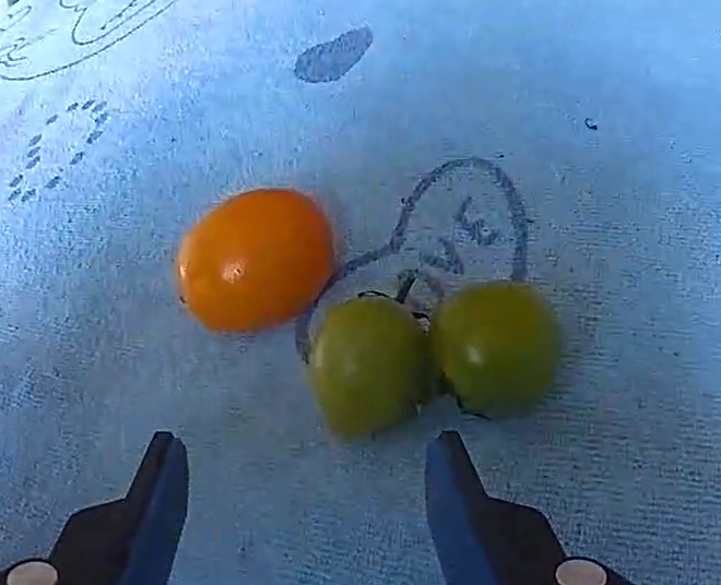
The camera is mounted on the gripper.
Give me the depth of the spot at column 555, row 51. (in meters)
0.232 meters.
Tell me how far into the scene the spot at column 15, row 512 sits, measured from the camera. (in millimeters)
166 millimeters.
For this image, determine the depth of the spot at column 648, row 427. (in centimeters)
14.0 centimeters.
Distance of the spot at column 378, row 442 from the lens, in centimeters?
15.6 centimeters.
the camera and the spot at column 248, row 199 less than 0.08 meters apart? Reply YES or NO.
NO.
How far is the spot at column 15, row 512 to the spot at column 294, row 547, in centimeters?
8.6 centimeters.
